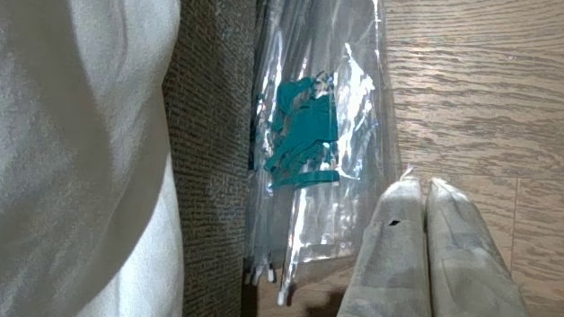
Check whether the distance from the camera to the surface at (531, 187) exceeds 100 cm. Nope.
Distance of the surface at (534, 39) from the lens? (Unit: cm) That's 57.6 cm.
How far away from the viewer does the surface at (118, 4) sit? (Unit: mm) About 244 mm.
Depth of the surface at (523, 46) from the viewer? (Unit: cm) 57.7 cm or so.
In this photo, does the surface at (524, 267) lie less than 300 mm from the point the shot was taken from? Nope.
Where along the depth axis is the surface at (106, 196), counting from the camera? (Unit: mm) I'd say 232 mm.
